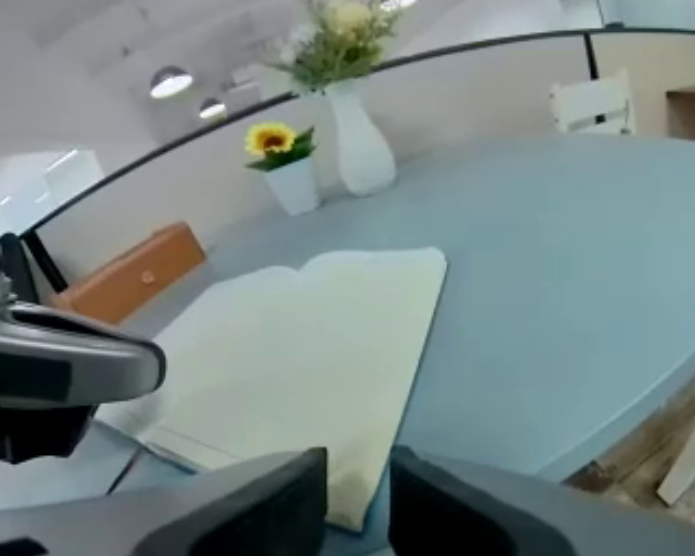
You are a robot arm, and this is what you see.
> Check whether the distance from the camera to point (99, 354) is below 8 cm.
Nope
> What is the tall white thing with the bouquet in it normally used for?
Holding and displaying flowers
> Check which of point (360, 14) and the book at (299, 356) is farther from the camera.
point (360, 14)
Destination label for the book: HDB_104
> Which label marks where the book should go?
The book should go to the place labelled HDB_104.
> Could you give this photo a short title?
Open Book on a Blue Table
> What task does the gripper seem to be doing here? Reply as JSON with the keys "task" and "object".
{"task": "handling the open book, perhaps turning a page or closing it", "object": "open book"}
